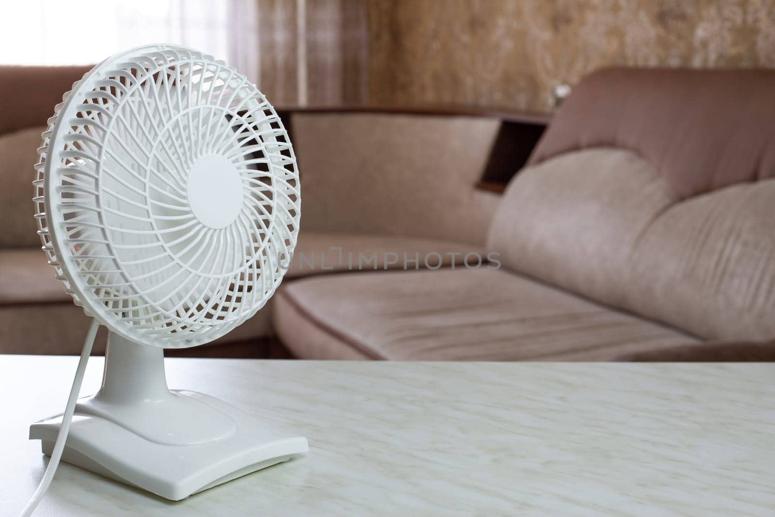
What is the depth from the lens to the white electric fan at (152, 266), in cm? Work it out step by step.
Opposite edges: (155, 43), (170, 500)
Physical span parallel to the image plane ≈ 27.3 cm
Span in pixels = √((170 - 155)² + (500 - 43)²) = 457 px
Focal length ≈ 790 px
Depth = focal length · physical span / span in pixels = 790 · 27.3 / 457 = 47.2 cm
